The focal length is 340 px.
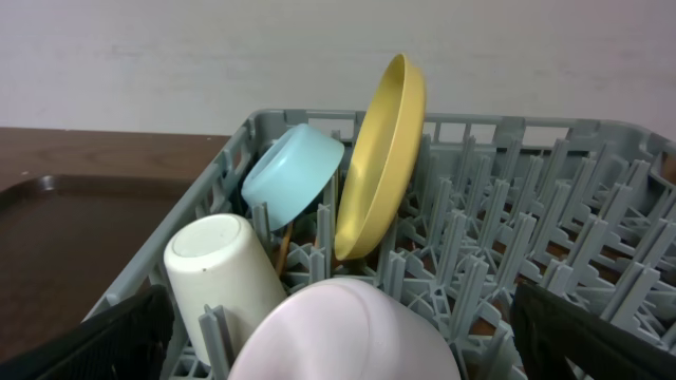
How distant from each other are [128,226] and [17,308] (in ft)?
0.40

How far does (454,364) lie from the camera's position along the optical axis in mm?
161

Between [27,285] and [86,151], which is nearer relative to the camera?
[27,285]

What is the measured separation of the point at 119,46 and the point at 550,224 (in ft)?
2.23

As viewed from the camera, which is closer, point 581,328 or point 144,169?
point 581,328

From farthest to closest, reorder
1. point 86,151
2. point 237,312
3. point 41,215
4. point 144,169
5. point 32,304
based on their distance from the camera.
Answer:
point 86,151 > point 144,169 > point 41,215 > point 32,304 > point 237,312

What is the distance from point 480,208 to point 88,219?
1.535ft

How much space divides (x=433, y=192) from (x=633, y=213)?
0.24 metres

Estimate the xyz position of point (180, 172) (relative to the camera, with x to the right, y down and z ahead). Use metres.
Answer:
(-0.230, -0.024, 0.508)

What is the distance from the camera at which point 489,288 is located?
295 millimetres

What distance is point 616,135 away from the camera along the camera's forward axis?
0.43 meters

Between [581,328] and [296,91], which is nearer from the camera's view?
[581,328]

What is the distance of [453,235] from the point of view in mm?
273

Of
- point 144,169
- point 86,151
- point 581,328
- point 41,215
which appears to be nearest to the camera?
point 581,328

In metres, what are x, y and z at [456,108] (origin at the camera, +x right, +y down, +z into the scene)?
(0.207, -0.137, 0.581)

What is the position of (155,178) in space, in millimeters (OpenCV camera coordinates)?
(-251, -13, 477)

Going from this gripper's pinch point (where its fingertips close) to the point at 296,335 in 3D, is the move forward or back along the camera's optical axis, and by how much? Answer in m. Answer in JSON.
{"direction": "forward", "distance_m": 0.082}

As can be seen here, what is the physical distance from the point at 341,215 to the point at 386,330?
23.2cm

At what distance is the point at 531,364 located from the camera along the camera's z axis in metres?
0.08

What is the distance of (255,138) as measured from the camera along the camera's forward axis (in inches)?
16.94

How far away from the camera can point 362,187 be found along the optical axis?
378mm

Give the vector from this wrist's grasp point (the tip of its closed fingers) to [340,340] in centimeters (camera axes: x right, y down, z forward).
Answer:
(0.3, 3.4, 6.0)

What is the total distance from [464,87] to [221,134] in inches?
17.13

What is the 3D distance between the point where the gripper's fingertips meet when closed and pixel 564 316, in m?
0.05

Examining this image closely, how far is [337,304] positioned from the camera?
170 millimetres

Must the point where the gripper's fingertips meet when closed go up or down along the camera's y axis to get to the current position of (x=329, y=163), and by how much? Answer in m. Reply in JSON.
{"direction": "up", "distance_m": 0.058}

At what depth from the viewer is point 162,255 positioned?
0.22 meters
